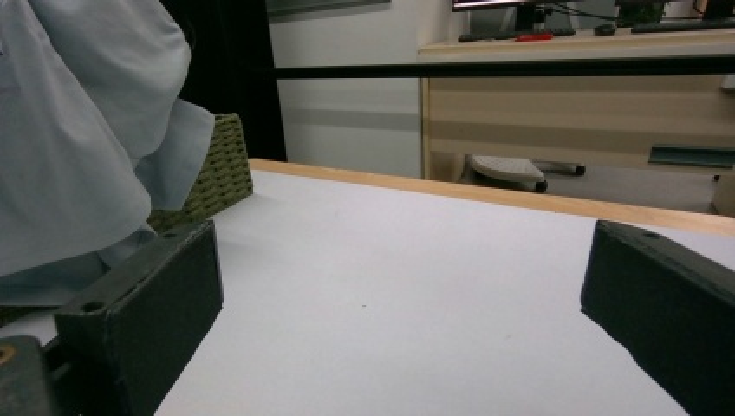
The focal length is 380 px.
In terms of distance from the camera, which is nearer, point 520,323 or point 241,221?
point 520,323

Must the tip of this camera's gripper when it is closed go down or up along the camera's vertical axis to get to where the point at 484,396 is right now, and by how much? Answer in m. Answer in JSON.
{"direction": "down", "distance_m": 0.111}

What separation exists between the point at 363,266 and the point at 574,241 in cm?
21.6

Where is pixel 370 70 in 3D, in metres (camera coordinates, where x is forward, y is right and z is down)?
(1.271, 0.011, -0.464)

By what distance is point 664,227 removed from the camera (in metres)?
0.394

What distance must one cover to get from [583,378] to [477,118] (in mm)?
1387

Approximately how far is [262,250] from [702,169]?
4.682 feet

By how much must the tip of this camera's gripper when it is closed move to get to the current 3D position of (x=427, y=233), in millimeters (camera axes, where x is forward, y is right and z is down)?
(309, 59, 22)

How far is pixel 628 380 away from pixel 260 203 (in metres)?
0.447

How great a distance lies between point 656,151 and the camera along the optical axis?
1236 millimetres

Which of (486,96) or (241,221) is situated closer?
(241,221)

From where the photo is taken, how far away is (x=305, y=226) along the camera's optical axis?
45.9 cm

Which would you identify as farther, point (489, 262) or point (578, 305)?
point (489, 262)

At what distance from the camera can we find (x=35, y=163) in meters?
0.273

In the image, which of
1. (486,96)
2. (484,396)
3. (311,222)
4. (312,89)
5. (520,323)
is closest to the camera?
(484,396)

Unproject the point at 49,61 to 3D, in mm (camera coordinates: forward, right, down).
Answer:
(267, -226, -104)

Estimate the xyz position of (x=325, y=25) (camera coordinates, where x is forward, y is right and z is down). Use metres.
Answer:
(1.619, -0.180, -0.788)

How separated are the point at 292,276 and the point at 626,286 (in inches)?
12.50

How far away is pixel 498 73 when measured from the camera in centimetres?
108.4

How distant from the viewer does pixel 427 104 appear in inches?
62.20

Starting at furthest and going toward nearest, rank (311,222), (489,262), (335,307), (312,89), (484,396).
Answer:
1. (312,89)
2. (311,222)
3. (489,262)
4. (335,307)
5. (484,396)

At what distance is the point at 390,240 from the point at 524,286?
0.146 metres

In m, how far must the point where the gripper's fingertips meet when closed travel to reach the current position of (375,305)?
0.220

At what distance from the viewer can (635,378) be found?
0.235m

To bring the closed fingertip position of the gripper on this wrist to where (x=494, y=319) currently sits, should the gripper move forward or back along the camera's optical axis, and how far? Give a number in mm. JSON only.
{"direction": "forward", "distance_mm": 180}

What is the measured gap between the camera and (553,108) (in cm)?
135.0

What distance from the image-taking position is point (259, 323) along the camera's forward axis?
311 mm
